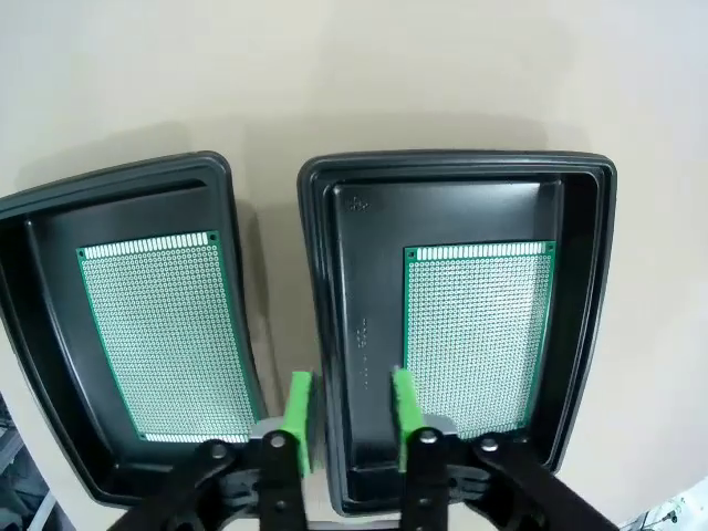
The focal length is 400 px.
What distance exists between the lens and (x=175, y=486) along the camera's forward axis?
87mm

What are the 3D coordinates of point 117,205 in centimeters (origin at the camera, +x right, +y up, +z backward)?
(-11.0, 3.0, -16.1)

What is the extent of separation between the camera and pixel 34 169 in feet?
0.50

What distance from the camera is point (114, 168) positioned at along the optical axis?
0.13 m

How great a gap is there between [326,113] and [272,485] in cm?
14.3

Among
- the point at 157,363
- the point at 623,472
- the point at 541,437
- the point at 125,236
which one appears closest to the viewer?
the point at 125,236

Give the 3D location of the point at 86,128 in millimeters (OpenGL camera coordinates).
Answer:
(-128, 68, -152)

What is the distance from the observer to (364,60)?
15.7cm

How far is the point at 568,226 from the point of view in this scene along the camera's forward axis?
7.02 inches

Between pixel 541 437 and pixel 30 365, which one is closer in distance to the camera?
pixel 30 365

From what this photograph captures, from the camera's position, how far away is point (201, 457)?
0.10 metres

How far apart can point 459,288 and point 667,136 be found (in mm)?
165

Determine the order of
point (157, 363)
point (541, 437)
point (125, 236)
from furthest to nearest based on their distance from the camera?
point (541, 437)
point (157, 363)
point (125, 236)

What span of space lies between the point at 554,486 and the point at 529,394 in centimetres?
14.7

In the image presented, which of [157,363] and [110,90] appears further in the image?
[157,363]

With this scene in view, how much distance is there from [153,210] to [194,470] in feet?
0.39

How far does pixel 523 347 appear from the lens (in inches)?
8.15

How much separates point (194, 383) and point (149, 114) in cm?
13.7

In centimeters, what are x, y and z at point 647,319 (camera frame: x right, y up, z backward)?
(19.6, -3.2, -21.5)

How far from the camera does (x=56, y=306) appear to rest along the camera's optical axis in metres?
0.17

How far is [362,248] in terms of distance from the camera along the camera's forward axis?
0.591 feet

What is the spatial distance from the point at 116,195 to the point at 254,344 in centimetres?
9.7
